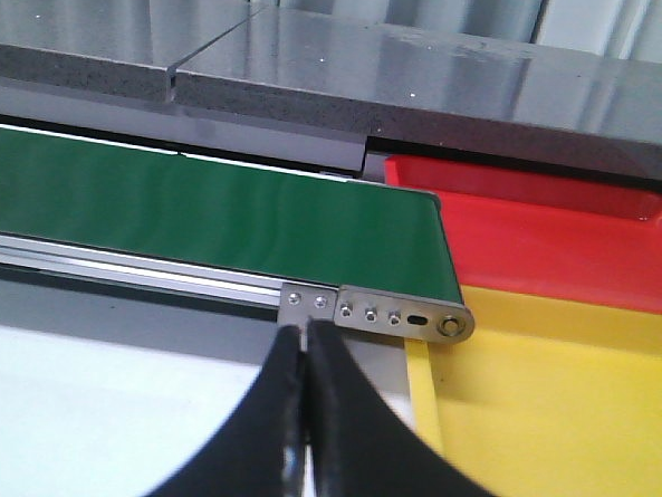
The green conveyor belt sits 28.3 centimeters from the gripper's fingertips.
